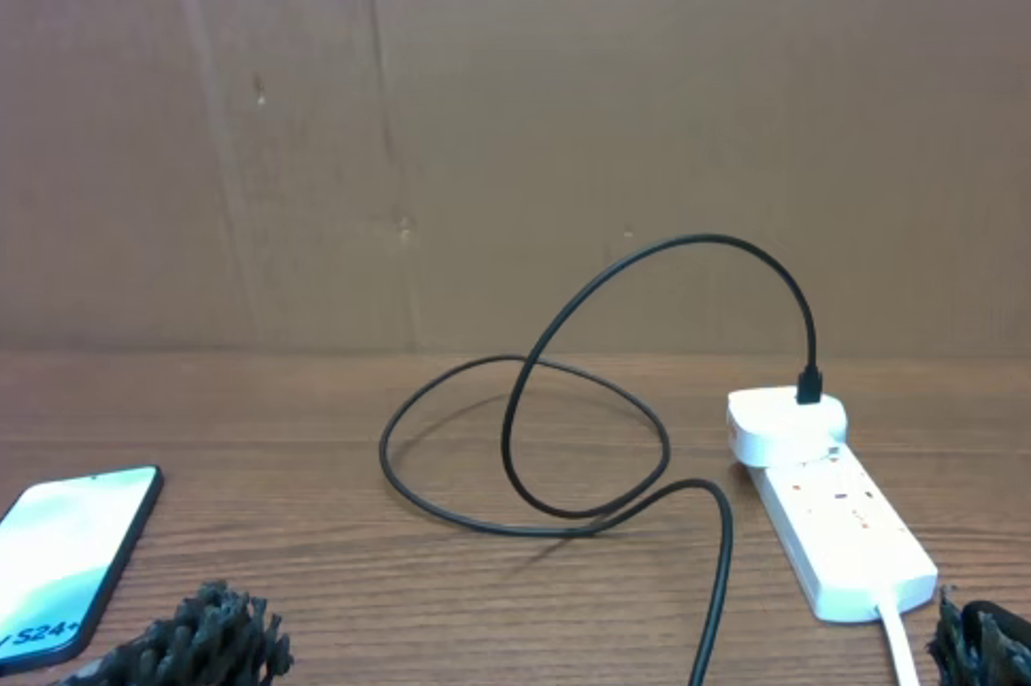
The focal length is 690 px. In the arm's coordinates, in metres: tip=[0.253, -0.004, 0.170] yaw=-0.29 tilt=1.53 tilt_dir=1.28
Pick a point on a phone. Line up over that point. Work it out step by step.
Phone: at (30, 593)
Where the gripper would land: below the image
Offset right in the image ≈ -0.293 m
Offset up in the image ≈ 0.186 m
Image right, in the arm's axes = (cos(yaw), sin(yaw)) = (cos(-0.29), sin(-0.29)) = (0.958, -0.286)
Image up, in the arm's axes = (-sin(yaw), cos(yaw)) = (0.286, 0.958)
Move = offset right · image right + offset up · image up = -0.293 · (0.958, -0.286) + 0.186 · (0.286, 0.958) = (-0.227, 0.262) m
Target = tip + move = (0.253, -0.004) + (-0.227, 0.262) = (0.026, 0.258) m
Distance to move = √((-0.227)² + 0.262²) = 0.347 m
Lined up to begin with (within 0.02 m)? 0.347 ≥ 0.02, so no
